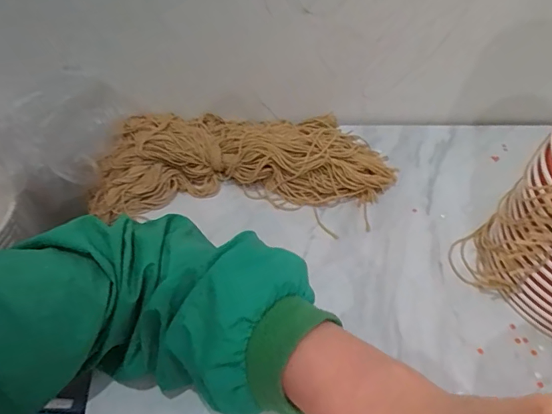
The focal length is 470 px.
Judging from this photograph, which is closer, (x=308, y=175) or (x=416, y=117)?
(x=308, y=175)

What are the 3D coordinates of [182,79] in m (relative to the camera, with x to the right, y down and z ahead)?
(-0.116, -0.159, 0.587)

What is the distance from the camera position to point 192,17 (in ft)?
1.79

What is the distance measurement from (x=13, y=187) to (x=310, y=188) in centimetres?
31.1

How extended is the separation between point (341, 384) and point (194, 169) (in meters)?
0.31

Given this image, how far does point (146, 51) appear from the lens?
570 mm

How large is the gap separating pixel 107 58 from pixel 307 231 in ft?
1.06

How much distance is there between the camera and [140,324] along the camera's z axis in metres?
0.32

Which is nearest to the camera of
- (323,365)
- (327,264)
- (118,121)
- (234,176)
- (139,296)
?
(323,365)

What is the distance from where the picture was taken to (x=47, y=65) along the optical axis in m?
0.56

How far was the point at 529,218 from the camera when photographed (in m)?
0.39

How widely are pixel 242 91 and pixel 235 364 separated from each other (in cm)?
39.5

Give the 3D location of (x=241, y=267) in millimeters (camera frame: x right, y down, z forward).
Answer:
(-22, 39, 308)

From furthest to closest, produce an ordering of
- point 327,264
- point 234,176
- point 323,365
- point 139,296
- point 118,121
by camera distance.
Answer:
point 118,121 > point 234,176 > point 327,264 > point 139,296 > point 323,365

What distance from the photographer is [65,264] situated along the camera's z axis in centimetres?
31.5

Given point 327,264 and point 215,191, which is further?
point 215,191

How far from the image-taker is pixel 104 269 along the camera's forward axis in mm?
323

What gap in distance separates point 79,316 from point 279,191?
257 millimetres

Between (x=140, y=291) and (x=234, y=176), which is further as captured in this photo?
(x=234, y=176)

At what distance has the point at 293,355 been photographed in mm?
270

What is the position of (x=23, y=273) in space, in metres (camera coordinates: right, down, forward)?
(-0.157, 0.041, 0.293)

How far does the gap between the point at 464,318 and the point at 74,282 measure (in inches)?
12.69

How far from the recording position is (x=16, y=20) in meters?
0.51
